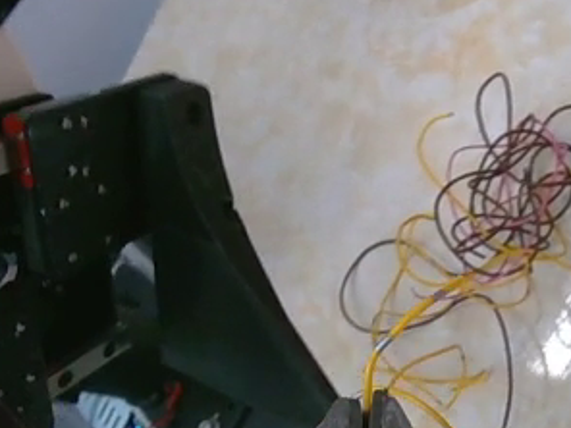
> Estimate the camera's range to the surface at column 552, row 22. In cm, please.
It's about 40.5 cm away.
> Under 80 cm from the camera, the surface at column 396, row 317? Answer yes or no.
Yes
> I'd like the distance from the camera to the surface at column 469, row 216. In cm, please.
Around 40.1 cm.
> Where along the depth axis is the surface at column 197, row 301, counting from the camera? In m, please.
About 0.258 m from the camera.
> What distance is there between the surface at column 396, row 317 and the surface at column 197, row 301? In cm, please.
Close to 18.4 cm.
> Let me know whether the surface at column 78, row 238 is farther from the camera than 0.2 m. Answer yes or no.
Yes
